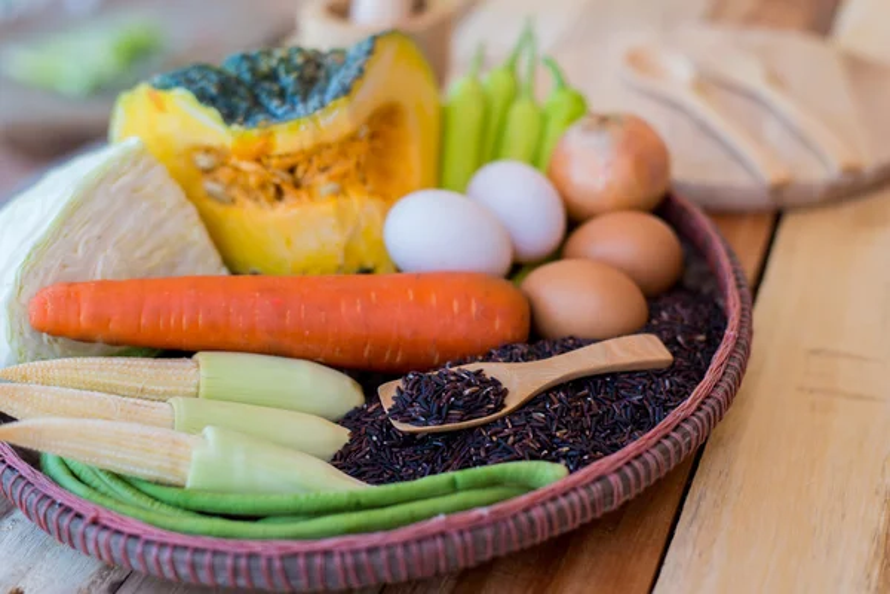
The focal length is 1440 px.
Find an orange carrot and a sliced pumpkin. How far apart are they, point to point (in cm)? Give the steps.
Orange carrot: pixel (297, 317), depth ≈ 60.4 cm
Sliced pumpkin: pixel (294, 147), depth ≈ 63.8 cm
Gap across the image ≈ 7.4 cm
Depth gap = 63.8 - 60.4 = 3.4 cm
Distance = √(gap across the image² + depth gap²) = √(7.4² + 3.4²) = 8.1 cm
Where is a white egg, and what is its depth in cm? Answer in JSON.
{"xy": [445, 235], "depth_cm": 63.8}
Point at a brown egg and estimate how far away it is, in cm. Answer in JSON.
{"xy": [583, 300], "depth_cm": 61.5}
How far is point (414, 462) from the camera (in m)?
0.547
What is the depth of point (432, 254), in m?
0.641
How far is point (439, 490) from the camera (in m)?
0.512
